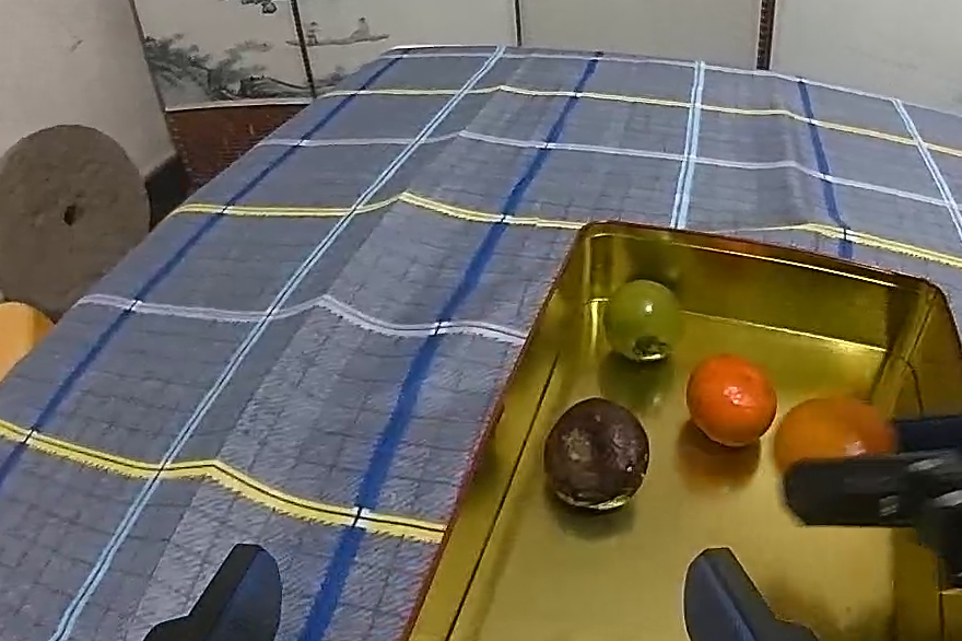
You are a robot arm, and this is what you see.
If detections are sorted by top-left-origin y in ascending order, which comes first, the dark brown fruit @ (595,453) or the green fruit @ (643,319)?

The green fruit

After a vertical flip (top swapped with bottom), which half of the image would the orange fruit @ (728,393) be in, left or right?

Right

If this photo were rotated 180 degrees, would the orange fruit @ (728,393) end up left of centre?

Yes

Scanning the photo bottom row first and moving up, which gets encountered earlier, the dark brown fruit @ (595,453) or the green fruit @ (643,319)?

The dark brown fruit

